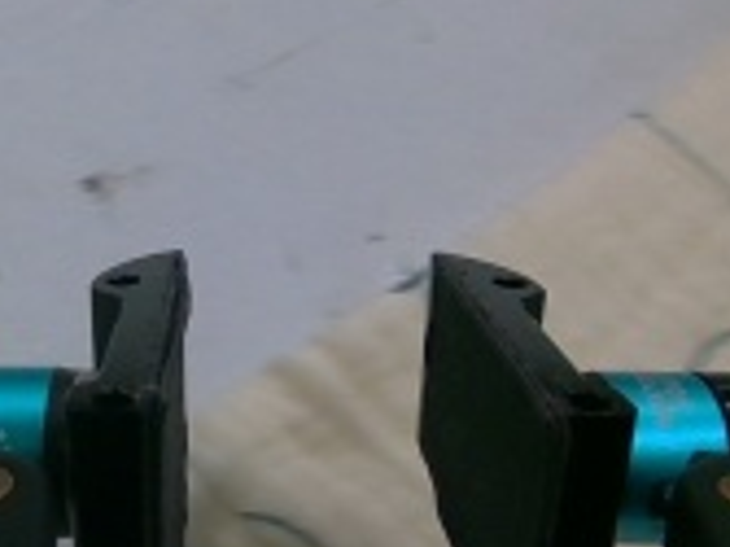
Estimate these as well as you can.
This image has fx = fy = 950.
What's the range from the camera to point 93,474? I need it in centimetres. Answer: 7 centimetres.
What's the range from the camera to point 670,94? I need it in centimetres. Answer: 22 centimetres.
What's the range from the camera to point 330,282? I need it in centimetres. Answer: 17 centimetres.
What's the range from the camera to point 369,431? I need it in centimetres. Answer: 15 centimetres.
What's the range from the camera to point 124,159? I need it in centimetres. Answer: 18 centimetres.
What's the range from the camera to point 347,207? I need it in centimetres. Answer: 18 centimetres.
